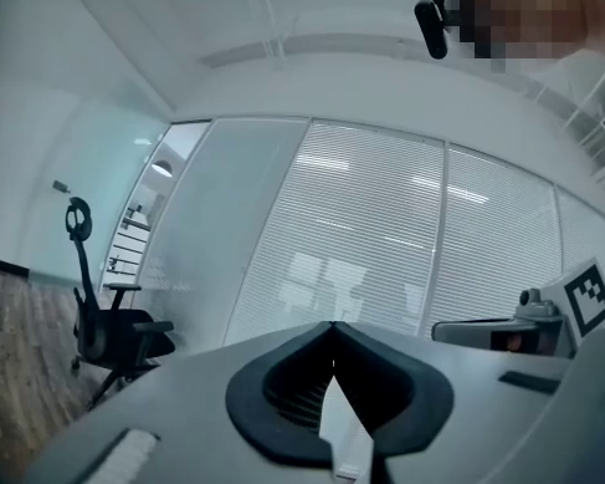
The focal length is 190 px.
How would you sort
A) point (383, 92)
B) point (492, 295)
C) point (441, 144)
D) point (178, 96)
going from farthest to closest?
point (178, 96) → point (383, 92) → point (441, 144) → point (492, 295)

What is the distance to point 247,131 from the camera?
160.0cm

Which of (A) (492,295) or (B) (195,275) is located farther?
(B) (195,275)

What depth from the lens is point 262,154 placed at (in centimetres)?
146.5

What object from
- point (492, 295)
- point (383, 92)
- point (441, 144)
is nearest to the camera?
point (492, 295)

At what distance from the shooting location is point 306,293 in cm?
109.7

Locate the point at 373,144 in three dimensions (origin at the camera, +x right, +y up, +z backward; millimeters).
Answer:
(515, 724, -1223)

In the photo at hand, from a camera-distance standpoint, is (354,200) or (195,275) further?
(195,275)

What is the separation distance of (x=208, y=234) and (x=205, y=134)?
3.933 feet

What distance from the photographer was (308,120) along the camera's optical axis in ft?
4.72

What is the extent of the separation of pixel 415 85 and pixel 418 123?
45.6 cm

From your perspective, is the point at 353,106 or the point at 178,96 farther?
the point at 178,96

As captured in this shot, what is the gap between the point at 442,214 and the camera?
0.97 m

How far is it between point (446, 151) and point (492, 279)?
0.96 m

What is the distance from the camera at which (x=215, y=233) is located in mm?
1389

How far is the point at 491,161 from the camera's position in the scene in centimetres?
92.7

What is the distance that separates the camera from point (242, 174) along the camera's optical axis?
146.4 centimetres

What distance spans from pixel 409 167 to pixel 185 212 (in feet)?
6.04

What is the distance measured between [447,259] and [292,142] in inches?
55.76

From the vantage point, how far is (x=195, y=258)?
1387mm

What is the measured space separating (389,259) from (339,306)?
396 millimetres

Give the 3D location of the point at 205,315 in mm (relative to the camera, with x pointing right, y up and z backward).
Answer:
(-694, -522, -1248)

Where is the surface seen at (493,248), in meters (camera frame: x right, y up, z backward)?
(1.189, -0.058, -0.827)
